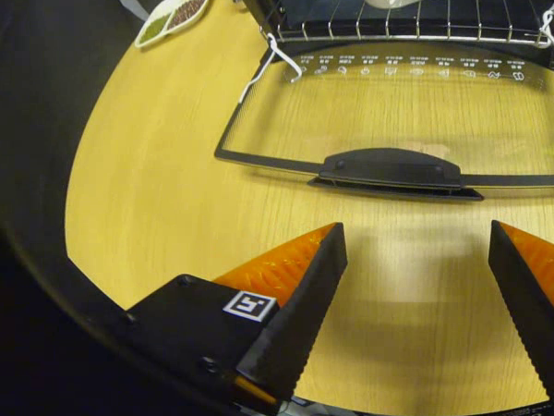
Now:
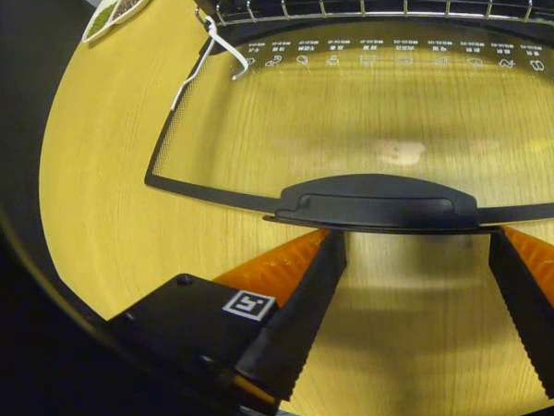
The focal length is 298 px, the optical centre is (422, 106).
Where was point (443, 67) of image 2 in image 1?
[447, 78]
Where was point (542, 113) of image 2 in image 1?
[529, 115]
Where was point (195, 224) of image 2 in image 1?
[237, 196]
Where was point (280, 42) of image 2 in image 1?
[325, 56]
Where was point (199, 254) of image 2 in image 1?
[236, 222]
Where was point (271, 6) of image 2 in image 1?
[319, 28]
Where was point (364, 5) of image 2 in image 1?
[388, 30]
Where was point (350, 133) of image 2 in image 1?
[375, 127]
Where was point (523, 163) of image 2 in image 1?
[510, 154]
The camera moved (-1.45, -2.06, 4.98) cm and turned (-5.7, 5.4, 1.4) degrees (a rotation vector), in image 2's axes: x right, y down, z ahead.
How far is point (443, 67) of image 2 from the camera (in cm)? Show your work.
Same point in image 1: (447, 78)
Lens distortion: too large to triangulate
Depth by eye ≈ 19.6 cm
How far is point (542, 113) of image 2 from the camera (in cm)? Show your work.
Same point in image 1: (529, 115)
Lens distortion: too large to triangulate
Depth by eye ≈ 18.1 cm
